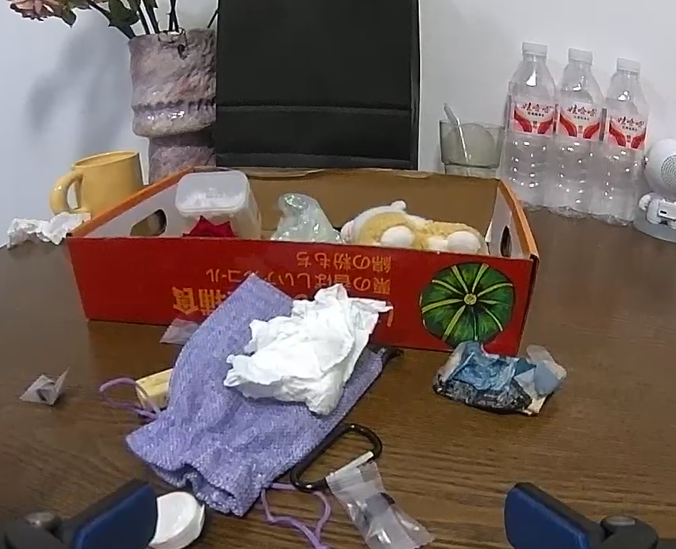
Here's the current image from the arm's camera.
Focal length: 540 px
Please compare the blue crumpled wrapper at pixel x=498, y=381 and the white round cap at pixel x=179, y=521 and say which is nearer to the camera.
white round cap
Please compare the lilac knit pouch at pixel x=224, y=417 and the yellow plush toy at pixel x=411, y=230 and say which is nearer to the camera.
lilac knit pouch
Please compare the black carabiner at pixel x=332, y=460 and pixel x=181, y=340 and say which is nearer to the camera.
black carabiner at pixel x=332, y=460
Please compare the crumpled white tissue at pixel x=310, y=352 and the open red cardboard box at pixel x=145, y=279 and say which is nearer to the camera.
crumpled white tissue
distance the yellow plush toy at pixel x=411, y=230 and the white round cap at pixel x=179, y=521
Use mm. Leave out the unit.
283
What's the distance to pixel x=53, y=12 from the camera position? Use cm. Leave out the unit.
58.5
